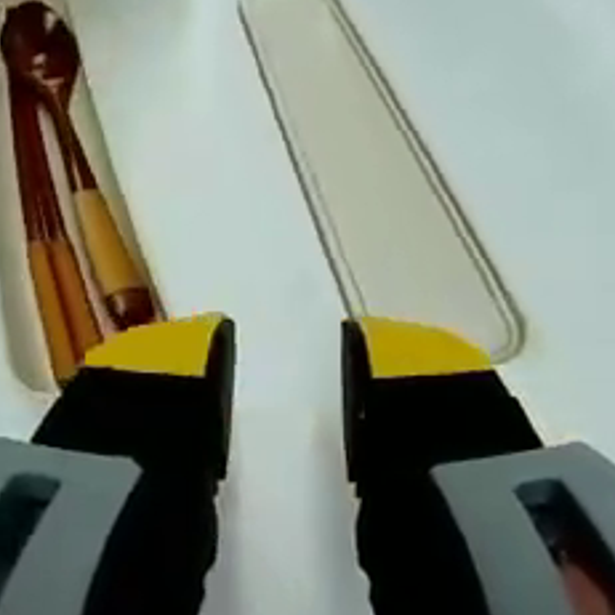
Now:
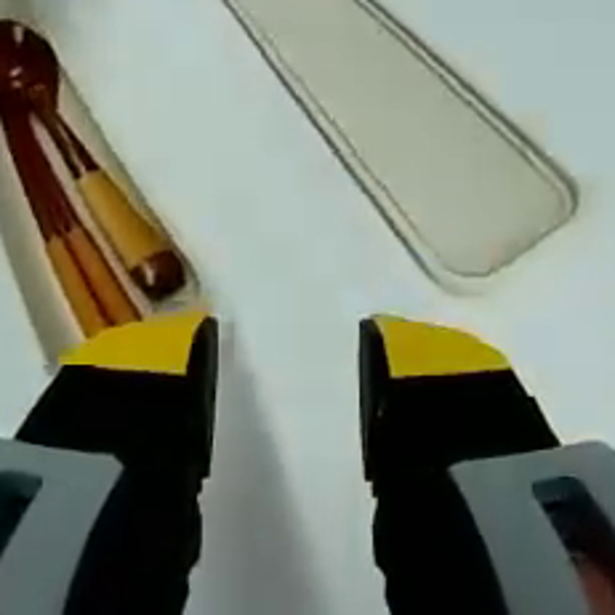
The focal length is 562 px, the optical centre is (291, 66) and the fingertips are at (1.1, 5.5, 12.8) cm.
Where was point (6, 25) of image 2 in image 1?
[40, 8]
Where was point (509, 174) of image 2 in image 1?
[469, 296]
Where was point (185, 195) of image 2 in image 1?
[169, 236]
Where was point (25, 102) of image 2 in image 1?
[38, 93]
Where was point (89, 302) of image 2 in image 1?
[58, 316]
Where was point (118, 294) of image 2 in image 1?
[88, 316]
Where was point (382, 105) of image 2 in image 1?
[373, 199]
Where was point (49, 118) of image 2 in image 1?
[59, 118]
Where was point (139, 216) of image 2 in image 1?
[123, 246]
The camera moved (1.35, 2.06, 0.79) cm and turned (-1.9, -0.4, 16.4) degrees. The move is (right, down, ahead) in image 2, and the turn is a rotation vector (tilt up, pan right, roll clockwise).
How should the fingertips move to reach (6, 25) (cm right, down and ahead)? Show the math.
In image 1: (40, 8)
Lens distortion: too large to triangulate
Estimated depth ≈ 25.0 cm
Right of the camera ≈ -14.0 cm
Down from the camera ≈ -2.0 cm
From the fingertips = (right, down, depth) − fingertips = (-14.0, -2.0, 25.0) − (1.1, 5.5, 12.8) = (-15.1, -7.5, 12.2) cm
If I closed now, would that point be between the fingertips? no
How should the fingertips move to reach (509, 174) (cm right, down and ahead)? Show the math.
In image 1: (469, 296)
Lens distortion: too large to triangulate
Estimated depth ≈ 17.1 cm
Right of the camera ≈ 7.1 cm
Down from the camera ≈ 3.5 cm
From the fingertips = (right, down, depth) − fingertips = (7.1, 3.5, 17.1) − (1.1, 5.5, 12.8) = (6.0, -2.0, 4.3) cm
If I closed now, would that point be between the fingertips? no
